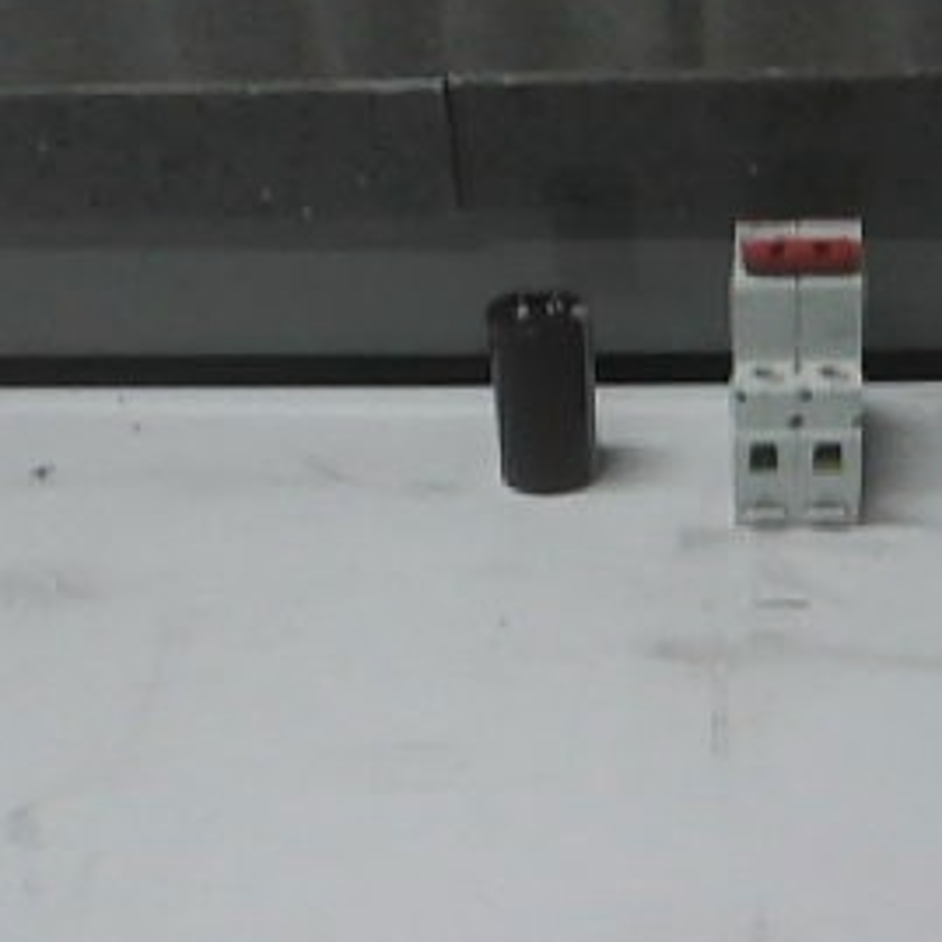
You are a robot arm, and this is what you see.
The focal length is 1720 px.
Prompt: Ignore everything else; how wide is the breaker?
1. 3.4 cm
2. 5.0 cm
Response: 1.

Prompt: What's the black cylinder's width?
Response: 2.8 cm

Prompt: ok so the black cylinder or the breaker, which is the big one
1. the black cylinder
2. the breaker
Response: 2.

